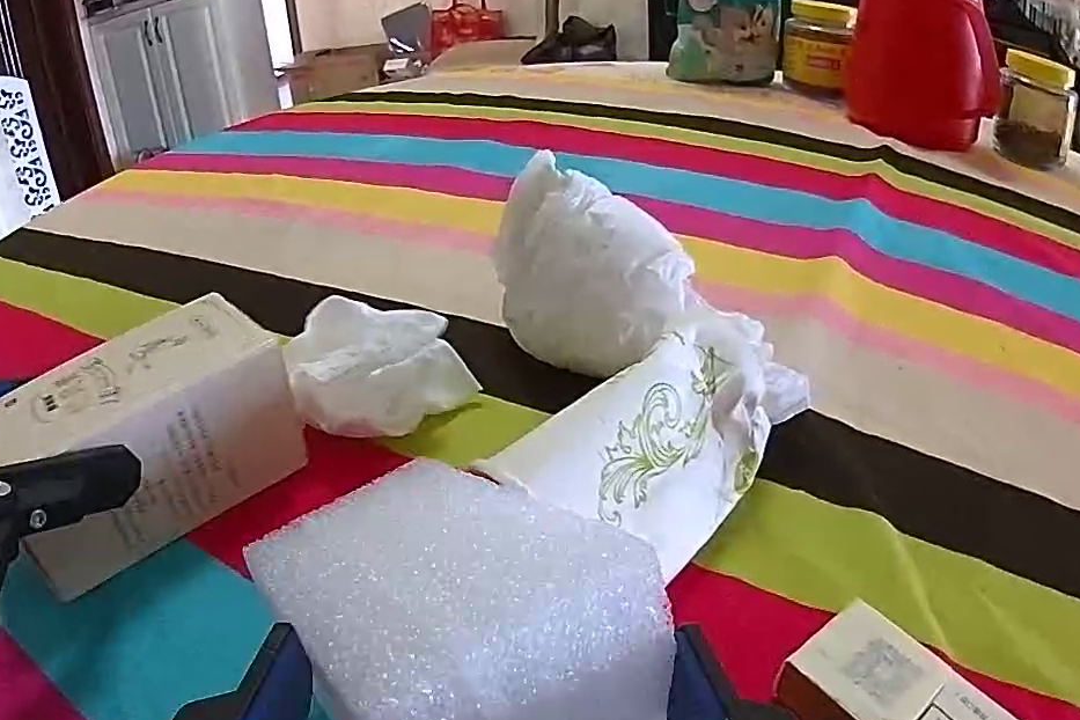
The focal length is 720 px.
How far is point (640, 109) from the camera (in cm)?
57.2
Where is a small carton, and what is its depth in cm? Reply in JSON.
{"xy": [911, 719], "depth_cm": 13.3}
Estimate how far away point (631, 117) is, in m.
0.549
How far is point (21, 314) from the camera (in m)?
0.369
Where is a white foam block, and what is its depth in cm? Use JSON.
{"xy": [483, 684], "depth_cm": 10.5}
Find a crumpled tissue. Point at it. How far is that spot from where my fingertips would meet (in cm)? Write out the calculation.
Where the fingertips would meet: at (494, 661), depth ≈ 12.9 cm
Crumpled tissue: at (379, 383), depth ≈ 23.5 cm
Forward = object depth − fingertip depth = 23.5 − 12.9 = 10.6 cm
Right of the fingertips ≈ -3.7 cm
Down from the fingertips ≈ -6.3 cm
Straight-line distance = √(forward² + right² + down²) = √(10.6² + (-3.7)² + (-6.3)²) = 12.9 cm
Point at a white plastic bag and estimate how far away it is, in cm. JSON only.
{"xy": [587, 279], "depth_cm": 24.1}
